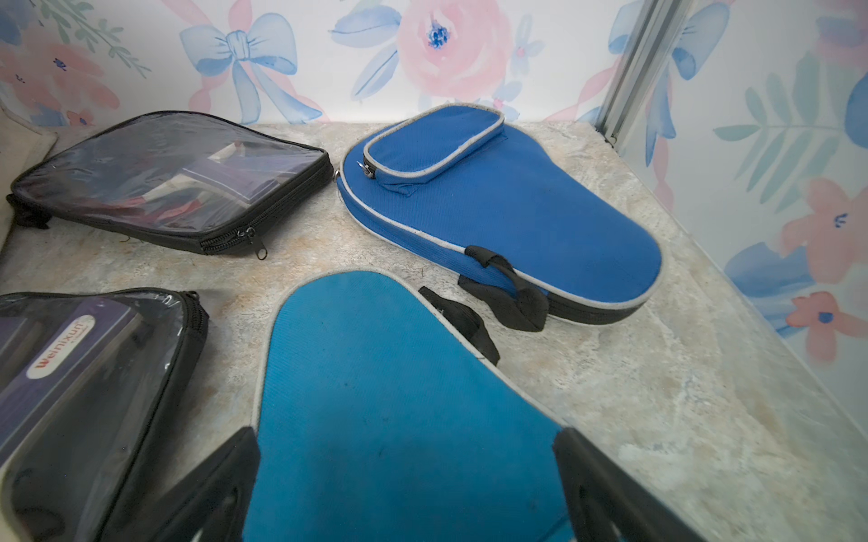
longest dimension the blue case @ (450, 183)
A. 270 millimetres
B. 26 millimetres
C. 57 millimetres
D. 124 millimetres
A
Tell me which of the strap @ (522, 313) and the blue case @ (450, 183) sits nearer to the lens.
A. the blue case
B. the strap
B
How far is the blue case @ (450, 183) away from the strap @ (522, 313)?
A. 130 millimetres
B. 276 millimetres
A
